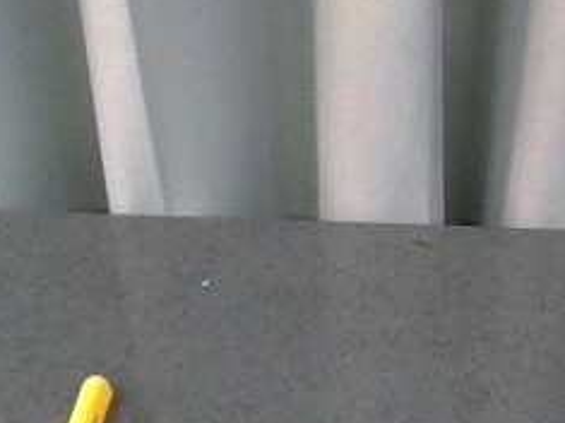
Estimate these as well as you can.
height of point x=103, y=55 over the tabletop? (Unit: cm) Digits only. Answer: 11.9
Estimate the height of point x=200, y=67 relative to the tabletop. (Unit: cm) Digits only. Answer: 11.0
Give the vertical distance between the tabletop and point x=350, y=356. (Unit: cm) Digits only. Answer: 0.0
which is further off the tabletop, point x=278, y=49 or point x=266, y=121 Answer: point x=278, y=49
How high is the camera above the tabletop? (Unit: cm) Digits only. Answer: 31.7
